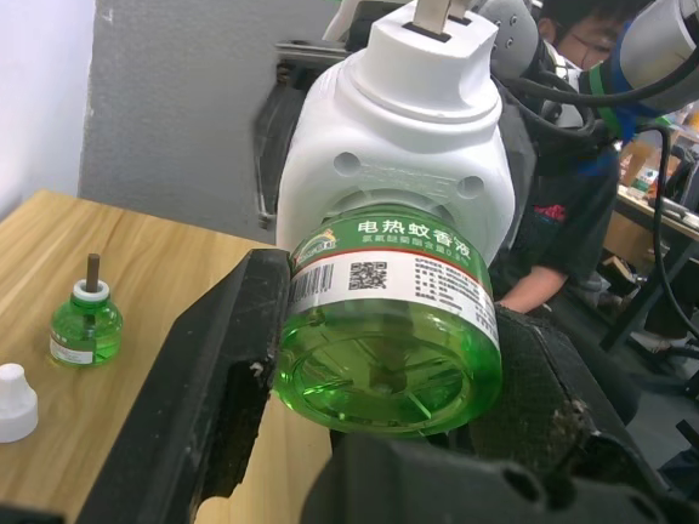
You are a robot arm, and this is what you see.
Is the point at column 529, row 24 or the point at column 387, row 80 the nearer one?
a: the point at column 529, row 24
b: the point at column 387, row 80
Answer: b
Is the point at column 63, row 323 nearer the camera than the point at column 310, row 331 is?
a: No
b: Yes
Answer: a
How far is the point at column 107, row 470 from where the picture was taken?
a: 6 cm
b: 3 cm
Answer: a
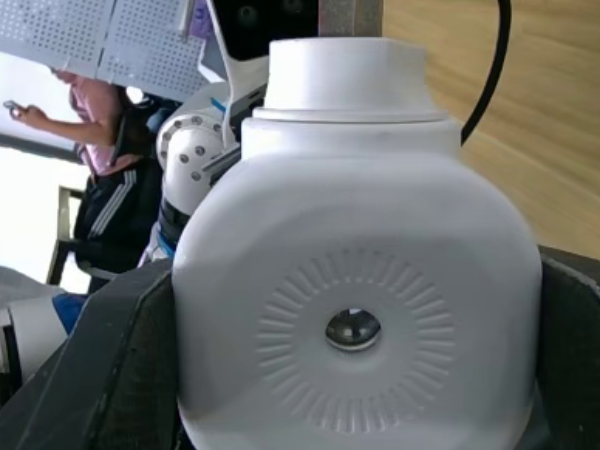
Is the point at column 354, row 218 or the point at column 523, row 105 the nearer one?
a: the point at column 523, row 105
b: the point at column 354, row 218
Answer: b
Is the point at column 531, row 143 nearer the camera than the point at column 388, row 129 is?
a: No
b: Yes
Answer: a
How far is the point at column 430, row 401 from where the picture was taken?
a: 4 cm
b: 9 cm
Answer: b
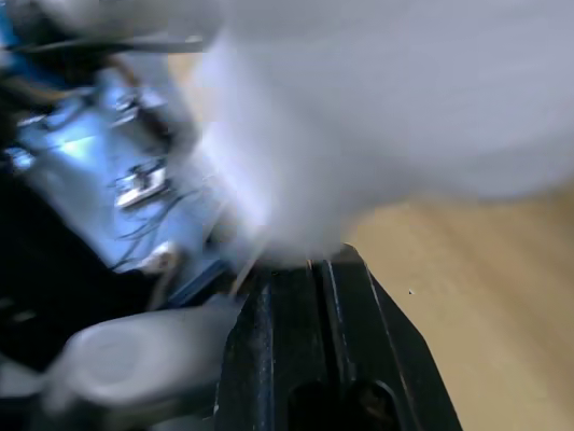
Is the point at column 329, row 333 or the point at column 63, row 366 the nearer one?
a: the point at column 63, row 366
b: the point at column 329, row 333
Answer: b
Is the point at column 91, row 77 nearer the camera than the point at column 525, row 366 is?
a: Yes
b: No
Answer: b
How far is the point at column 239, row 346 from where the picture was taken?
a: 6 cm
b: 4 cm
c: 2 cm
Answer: a
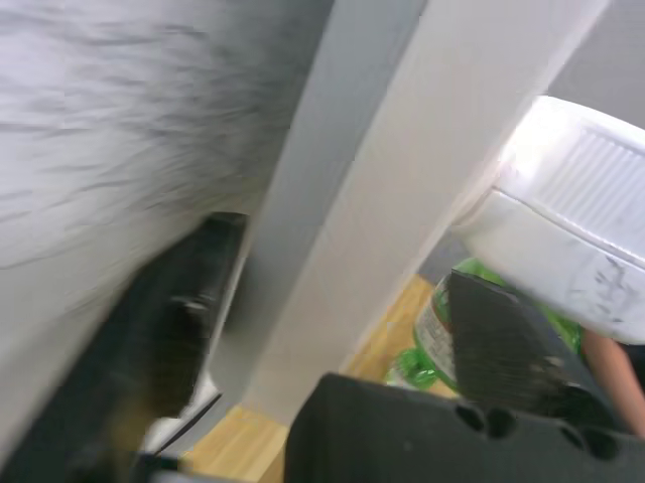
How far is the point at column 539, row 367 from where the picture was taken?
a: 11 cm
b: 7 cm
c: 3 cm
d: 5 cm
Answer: b
